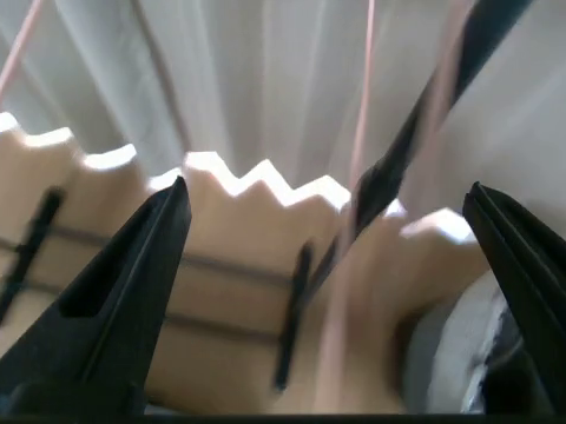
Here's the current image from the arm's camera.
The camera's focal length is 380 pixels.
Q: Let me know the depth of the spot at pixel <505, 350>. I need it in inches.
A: 23.5
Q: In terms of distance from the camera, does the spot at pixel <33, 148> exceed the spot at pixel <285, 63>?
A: Yes
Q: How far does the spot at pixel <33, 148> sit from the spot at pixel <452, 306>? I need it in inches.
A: 49.0
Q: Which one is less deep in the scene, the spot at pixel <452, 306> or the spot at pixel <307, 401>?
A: spot at pixel <452, 306>
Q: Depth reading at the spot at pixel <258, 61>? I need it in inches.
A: 28.5
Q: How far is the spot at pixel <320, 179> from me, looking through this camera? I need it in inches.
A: 42.9
